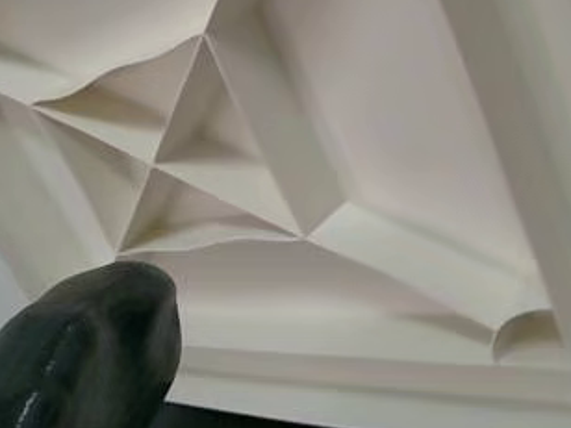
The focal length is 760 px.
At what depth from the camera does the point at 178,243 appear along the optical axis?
1.524ft

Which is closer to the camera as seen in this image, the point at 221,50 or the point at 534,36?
the point at 534,36

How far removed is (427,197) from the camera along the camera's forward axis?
0.327m

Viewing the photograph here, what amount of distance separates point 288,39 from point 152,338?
0.268 m

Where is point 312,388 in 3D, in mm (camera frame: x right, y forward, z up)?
(17, 454, -104)

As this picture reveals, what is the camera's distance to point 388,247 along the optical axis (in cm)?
35.7

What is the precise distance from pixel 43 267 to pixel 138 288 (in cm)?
53.4

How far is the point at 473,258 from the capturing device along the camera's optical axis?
12.62 inches

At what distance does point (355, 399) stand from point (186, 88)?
0.644ft

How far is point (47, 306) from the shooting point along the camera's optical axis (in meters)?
0.084

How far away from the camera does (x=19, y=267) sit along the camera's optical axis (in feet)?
2.017

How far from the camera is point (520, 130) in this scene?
268 mm

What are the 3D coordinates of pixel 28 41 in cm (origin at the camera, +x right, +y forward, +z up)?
(-14.9, 45.4, 10.1)

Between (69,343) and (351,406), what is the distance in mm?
375

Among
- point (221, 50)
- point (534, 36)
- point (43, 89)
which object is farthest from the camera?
point (43, 89)

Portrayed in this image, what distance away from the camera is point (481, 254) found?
0.316m

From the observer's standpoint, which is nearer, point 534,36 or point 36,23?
point 534,36

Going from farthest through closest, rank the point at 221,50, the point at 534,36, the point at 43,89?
1. the point at 43,89
2. the point at 221,50
3. the point at 534,36

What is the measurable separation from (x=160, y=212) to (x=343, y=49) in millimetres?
185

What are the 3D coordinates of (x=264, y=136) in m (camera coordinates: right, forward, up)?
(-0.009, 0.352, 0.036)

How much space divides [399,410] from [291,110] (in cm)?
17.2

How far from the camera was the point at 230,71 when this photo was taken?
339mm
